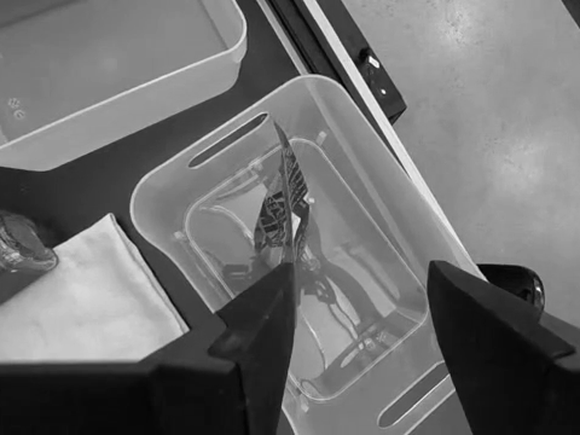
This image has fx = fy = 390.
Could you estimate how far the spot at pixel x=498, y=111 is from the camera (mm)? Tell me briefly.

Approximately 1206 mm.

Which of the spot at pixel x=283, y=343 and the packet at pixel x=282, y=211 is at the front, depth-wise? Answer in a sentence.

The spot at pixel x=283, y=343 is in front.

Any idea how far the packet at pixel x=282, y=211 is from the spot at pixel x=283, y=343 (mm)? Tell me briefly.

About 140 mm, straight-line.

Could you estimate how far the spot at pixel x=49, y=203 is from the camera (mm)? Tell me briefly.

Maybe 290 mm.

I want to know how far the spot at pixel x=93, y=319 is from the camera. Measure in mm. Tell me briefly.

Estimated at 277 mm.

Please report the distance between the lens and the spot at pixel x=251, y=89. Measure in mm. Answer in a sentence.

That's 307 mm.

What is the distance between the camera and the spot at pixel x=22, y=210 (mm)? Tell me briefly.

288 mm.

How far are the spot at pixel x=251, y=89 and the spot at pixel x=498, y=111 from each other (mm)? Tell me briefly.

Approximately 1166 mm.

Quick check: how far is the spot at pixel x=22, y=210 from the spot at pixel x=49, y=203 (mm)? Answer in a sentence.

It's about 18 mm.

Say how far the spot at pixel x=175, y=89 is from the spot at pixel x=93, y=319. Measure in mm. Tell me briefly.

Around 166 mm, point to point.

